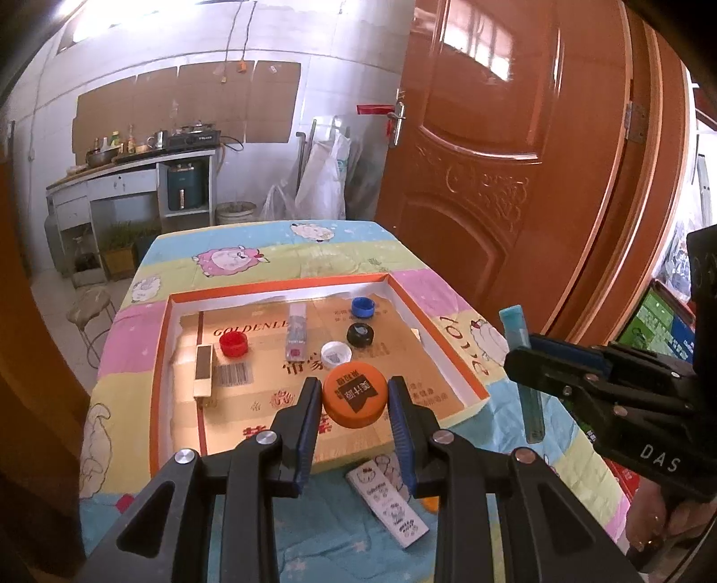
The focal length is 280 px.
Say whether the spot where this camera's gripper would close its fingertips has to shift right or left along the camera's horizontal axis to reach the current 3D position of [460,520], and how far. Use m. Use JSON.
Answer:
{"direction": "right", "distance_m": 0.024}

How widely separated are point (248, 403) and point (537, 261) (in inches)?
24.64

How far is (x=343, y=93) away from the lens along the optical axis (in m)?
1.60

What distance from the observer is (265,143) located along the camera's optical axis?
162.5cm

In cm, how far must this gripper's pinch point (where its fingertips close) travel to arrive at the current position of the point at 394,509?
11.8

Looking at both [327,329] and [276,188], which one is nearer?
[327,329]

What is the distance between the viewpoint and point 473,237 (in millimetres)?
690

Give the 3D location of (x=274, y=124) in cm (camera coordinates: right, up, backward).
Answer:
(-58.2, 135.4, -157.1)

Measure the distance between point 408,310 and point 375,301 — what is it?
0.05 metres

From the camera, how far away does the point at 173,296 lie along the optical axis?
10.95 inches

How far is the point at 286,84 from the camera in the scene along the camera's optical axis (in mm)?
1406

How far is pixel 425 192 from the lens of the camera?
2.731ft

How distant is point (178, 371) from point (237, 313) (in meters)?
0.11

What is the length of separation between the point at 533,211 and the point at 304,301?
54.1cm

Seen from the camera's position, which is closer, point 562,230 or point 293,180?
point 562,230

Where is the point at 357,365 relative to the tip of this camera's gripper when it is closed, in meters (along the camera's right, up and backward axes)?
(0.001, 0.011, 0.006)

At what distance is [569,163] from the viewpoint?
38.2 centimetres

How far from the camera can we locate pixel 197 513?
1.97 inches

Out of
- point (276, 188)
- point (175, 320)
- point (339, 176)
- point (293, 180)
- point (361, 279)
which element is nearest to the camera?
point (175, 320)

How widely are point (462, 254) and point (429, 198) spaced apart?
227 millimetres

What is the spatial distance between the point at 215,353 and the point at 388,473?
20.2 cm

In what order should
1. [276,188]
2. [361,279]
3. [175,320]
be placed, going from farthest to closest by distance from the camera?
[276,188] > [361,279] > [175,320]

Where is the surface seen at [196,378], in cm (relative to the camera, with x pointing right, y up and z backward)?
(-14.2, -5.8, -21.0)

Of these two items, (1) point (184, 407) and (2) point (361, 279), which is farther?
(2) point (361, 279)

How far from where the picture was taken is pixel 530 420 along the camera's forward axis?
12.2 cm

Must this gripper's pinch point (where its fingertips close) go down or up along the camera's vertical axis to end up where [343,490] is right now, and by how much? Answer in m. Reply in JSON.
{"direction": "down", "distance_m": 0.101}

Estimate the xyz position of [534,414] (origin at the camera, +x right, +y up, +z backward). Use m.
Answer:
(0.098, -0.055, -0.120)
